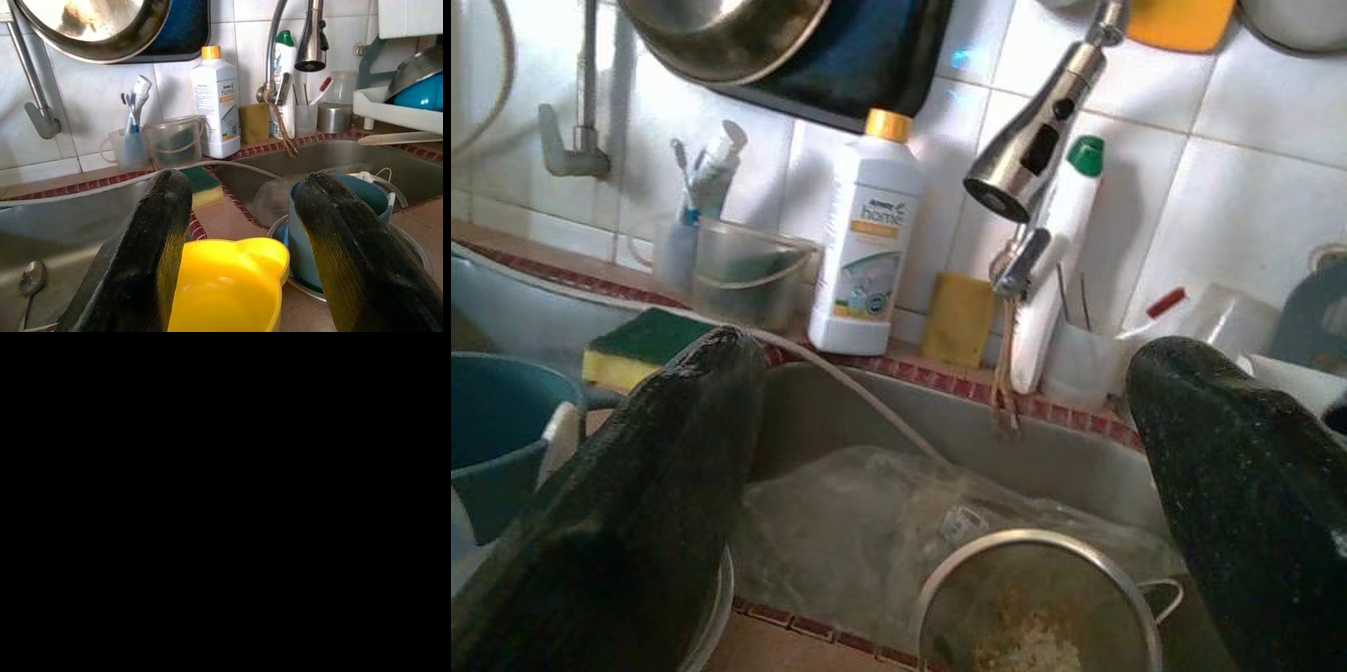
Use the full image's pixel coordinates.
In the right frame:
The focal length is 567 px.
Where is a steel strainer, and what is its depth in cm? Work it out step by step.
Pixel: (1039, 615)
Edges: (919, 600), (1144, 600)
Size in the image = 1144 − 919 = 225 px
Actual size ≈ 16.2 cm
Distance = focal length × actual size ÷ size in the image = 567 × 16.2 ÷ 225 = 40.8 cm
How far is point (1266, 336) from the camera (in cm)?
51.4
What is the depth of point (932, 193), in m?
0.582
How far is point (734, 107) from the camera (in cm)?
59.1
